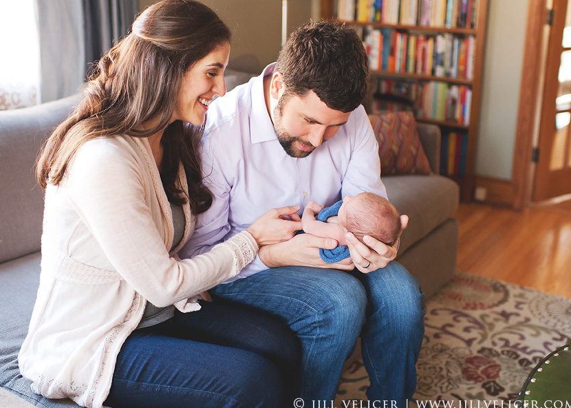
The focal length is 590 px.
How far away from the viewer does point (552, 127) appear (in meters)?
3.69

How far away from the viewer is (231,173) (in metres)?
1.56

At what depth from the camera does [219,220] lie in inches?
62.0

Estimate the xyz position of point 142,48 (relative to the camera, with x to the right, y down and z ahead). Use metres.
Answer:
(-0.30, -0.32, 1.23)

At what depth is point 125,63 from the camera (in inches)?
49.1

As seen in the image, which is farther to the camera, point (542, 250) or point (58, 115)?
point (542, 250)

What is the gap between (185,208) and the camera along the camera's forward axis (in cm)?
146

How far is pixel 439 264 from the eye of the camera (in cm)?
250

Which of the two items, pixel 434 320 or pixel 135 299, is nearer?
pixel 135 299

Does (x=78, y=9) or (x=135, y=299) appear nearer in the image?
(x=135, y=299)

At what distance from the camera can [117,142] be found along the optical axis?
1181 mm

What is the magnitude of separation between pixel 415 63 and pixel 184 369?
3.16 m

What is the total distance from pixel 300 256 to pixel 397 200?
2.98 feet

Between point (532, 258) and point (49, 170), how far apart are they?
2503 mm

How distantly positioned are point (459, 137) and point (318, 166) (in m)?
2.43

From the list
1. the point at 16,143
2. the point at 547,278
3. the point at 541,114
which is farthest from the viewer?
the point at 541,114

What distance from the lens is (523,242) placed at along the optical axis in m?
3.21

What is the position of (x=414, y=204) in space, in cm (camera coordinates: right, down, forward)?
(50, 0, 232)

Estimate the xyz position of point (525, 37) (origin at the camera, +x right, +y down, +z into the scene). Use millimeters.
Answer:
(1400, -973, 3468)

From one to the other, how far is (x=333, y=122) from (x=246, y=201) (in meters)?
0.33

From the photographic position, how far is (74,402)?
121 cm

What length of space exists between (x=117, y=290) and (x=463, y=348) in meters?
1.41

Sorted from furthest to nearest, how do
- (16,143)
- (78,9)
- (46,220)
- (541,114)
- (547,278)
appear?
(541,114)
(547,278)
(78,9)
(16,143)
(46,220)
